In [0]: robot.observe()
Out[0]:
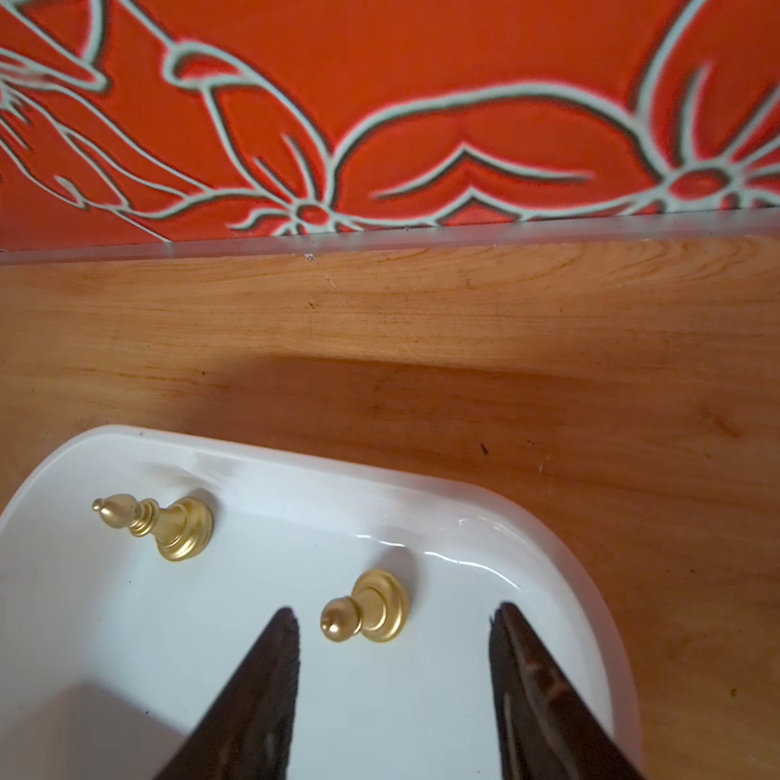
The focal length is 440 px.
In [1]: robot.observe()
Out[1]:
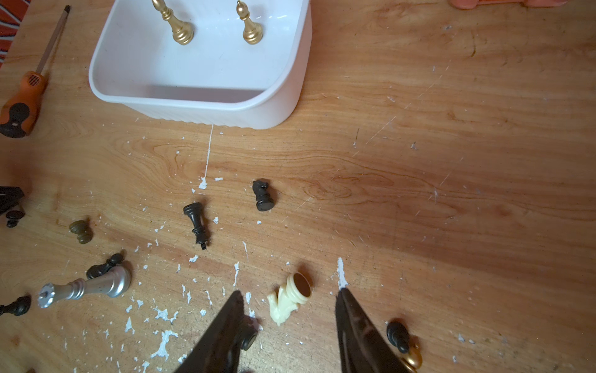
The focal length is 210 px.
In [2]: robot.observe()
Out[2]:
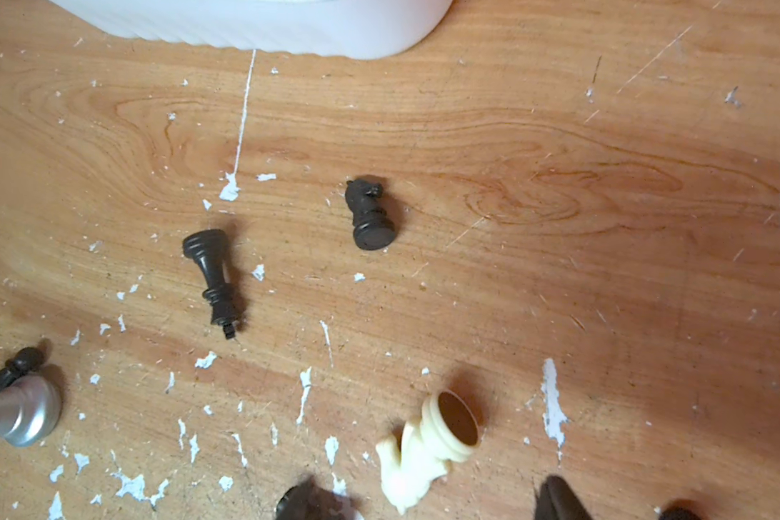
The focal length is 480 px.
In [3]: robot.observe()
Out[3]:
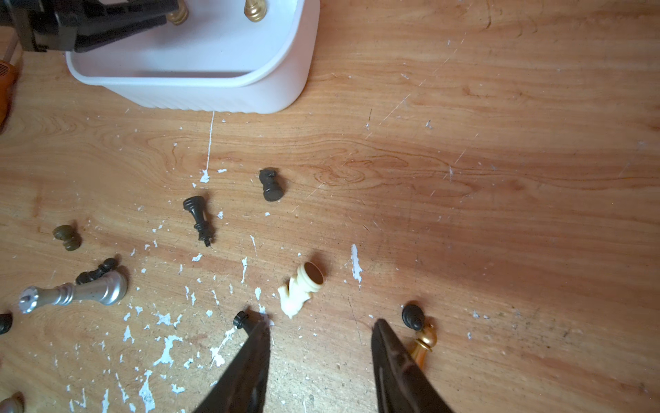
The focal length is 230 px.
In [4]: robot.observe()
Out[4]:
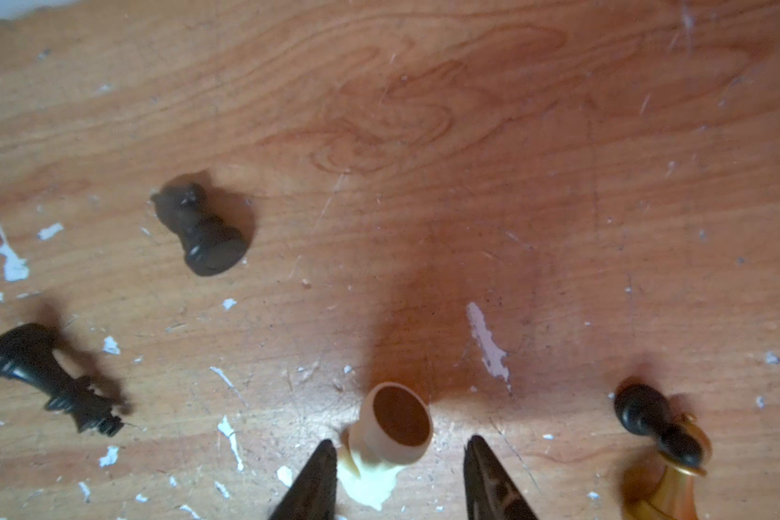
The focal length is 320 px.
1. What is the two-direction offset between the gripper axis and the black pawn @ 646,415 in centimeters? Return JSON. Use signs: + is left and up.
{"left_cm": -8, "up_cm": 1}
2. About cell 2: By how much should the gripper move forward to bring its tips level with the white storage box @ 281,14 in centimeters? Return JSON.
{"value_cm": 14}
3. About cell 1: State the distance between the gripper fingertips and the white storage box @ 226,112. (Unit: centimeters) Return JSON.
{"value_cm": 15}
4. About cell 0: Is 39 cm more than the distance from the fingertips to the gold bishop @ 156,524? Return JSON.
{"value": true}
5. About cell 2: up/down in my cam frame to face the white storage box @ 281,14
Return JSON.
{"value": "up"}
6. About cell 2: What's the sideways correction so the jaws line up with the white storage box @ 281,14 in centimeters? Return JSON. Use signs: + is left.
{"left_cm": 6}
